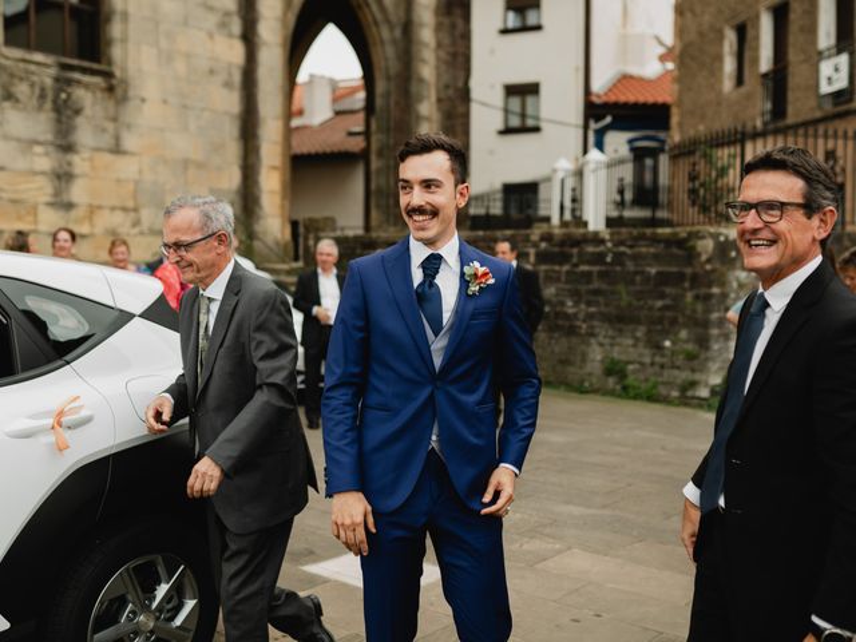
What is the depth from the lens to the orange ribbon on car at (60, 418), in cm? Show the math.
Edges: (76, 395), (58, 451)
Real size across the line of sight: about 19.6 cm
Size in the image = sqrt((76 - 58)^2 + (451 - 395)^2) = 59 px
Focal length: about 1030 px
Distance from the camera = focal length * real size / size in the image = 1030 * 19.6 / 59 = 342.2 cm
